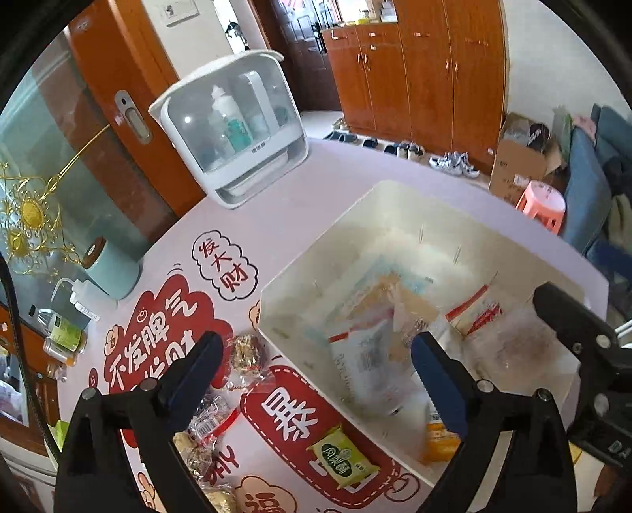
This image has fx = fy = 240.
From where the camera sits, does the teal canister at (111, 268) lie nearer than the white plastic bin at (277, 300)? (yes/no)
Answer:
no
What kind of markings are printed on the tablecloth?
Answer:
Chinese characters and red cartoon shapes
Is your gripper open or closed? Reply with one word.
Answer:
Open
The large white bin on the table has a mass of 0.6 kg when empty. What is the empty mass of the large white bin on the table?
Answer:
0.6 kg
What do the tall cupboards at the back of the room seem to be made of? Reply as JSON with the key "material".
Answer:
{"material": "wood"}
